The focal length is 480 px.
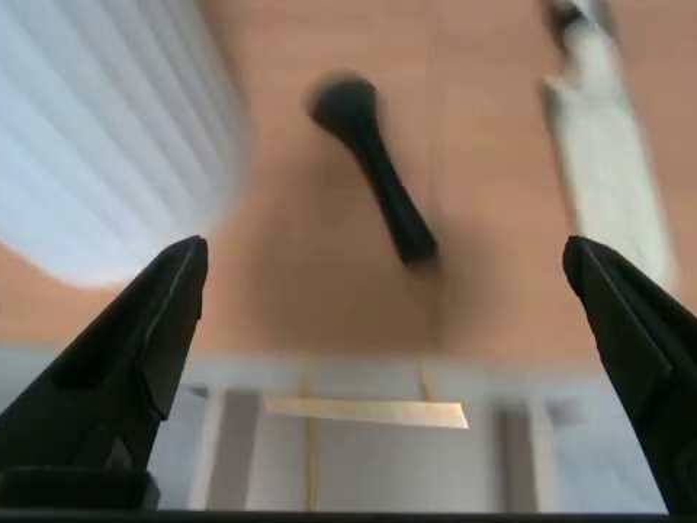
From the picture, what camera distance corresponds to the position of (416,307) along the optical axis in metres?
0.25

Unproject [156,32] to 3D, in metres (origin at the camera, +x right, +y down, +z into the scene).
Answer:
(-0.083, -0.098, 0.203)

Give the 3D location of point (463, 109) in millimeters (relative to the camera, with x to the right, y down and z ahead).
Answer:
(75, -98, 305)

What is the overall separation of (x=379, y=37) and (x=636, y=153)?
194 mm

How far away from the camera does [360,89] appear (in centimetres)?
30.0

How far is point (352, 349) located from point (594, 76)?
0.752 ft

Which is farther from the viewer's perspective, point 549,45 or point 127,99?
point 549,45

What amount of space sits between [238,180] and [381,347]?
5.27 inches

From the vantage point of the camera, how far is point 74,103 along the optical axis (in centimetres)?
18.4

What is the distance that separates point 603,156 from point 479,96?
0.287 feet

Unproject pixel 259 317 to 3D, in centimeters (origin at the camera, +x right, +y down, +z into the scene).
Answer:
(-4.8, 3.0, 25.4)

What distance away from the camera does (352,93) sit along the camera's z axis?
0.30 metres

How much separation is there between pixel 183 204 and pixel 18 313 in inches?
4.73

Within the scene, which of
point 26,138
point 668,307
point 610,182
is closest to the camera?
point 668,307

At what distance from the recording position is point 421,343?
23.7cm

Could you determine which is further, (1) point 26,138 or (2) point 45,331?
(2) point 45,331

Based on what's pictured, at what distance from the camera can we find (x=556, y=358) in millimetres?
225

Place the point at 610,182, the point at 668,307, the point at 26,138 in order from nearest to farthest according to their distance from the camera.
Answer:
the point at 668,307 < the point at 26,138 < the point at 610,182

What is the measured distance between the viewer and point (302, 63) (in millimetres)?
337

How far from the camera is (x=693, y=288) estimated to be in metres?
0.23

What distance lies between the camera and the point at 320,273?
26.2cm

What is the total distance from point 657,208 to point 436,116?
139 millimetres
